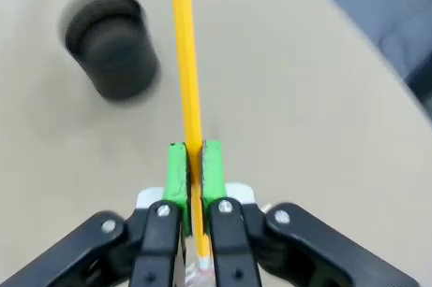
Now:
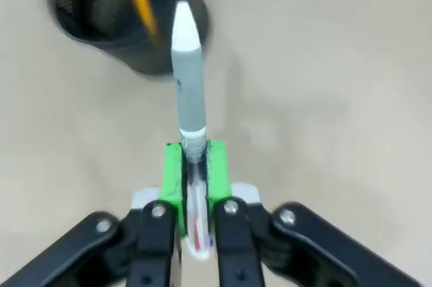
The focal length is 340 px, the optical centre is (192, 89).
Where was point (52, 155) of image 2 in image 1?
[43, 164]
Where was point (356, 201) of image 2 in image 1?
[273, 177]
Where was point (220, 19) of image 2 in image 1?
[166, 63]
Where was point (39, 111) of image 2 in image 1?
[33, 132]
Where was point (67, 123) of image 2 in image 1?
[56, 140]
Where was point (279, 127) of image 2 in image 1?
[210, 130]
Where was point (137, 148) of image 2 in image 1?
[110, 152]
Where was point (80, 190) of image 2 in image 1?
[65, 189]
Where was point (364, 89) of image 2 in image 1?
[267, 101]
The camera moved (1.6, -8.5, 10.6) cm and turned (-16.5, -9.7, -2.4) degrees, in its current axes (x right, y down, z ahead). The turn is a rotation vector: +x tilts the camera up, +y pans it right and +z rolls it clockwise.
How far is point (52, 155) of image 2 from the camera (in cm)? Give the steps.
Same point in image 1: (43, 164)
Lens distortion: too large to triangulate
Depth by eye ~ 27.6 cm
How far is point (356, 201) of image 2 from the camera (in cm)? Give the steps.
Same point in image 1: (273, 177)
Lens distortion: too large to triangulate
Depth by eye ~ 22.5 cm
